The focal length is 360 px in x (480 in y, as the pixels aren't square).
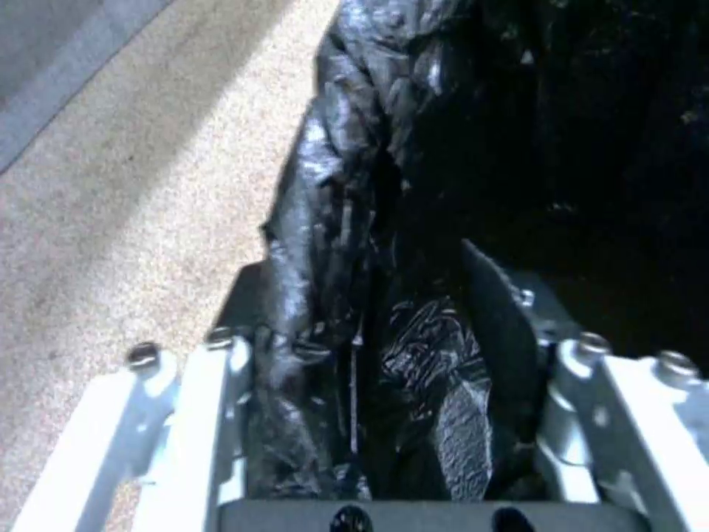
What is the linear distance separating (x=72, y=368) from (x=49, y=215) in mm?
120

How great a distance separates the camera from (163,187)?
353mm

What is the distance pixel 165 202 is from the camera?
0.348 metres

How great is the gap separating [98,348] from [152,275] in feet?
0.198

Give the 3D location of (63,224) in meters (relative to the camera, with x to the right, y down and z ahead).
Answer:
(-0.273, -0.029, 0.330)

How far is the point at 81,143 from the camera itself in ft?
1.190

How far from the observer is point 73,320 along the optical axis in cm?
30.3

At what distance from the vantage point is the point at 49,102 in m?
0.364

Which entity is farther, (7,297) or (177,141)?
(177,141)

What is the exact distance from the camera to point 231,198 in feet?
1.179

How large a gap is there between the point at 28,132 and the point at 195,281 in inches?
8.54

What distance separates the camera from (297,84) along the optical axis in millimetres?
414

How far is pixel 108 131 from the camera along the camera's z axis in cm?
37.0

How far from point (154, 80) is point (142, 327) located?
21.9 centimetres

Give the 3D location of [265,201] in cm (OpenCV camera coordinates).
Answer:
(-9.2, -4.8, 36.3)

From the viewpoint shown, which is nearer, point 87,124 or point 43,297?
point 43,297
